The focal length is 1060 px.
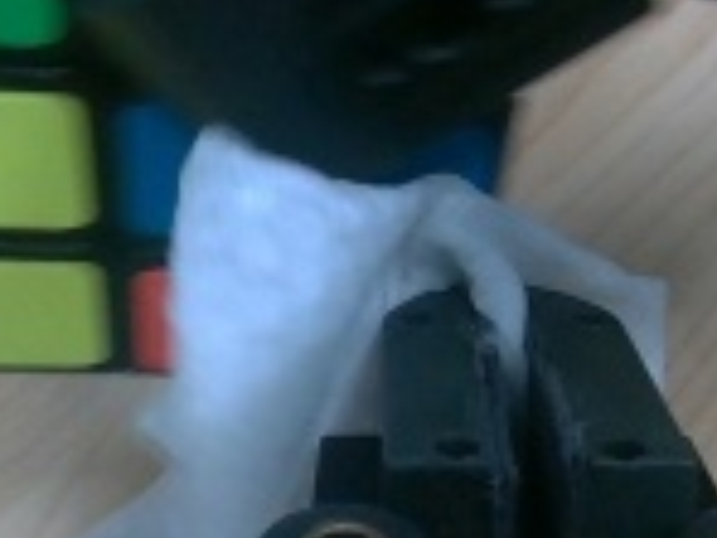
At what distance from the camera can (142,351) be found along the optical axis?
11.1cm

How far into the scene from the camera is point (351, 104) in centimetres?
8.0

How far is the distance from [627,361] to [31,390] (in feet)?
0.376

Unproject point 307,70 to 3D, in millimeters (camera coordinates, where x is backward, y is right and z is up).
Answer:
(-79, -4, 14)

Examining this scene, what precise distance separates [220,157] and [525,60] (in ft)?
0.089

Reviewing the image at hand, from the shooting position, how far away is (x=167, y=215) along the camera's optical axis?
0.328 feet

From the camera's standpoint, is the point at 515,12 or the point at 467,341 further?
the point at 467,341

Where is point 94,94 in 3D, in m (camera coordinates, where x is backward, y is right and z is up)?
(-0.091, -0.022, 0.015)

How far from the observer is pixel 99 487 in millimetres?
163

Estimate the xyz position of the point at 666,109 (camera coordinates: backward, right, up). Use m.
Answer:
(-0.229, 0.067, 0.034)

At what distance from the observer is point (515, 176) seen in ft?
0.696

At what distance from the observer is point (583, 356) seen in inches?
3.67

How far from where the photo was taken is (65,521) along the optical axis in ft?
0.523

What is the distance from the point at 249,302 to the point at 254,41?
0.097 ft

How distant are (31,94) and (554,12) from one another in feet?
0.145

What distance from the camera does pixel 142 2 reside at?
77 mm

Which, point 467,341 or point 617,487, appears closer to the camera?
point 617,487

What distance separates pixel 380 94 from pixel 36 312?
0.047 m

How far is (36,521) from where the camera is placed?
0.159 m
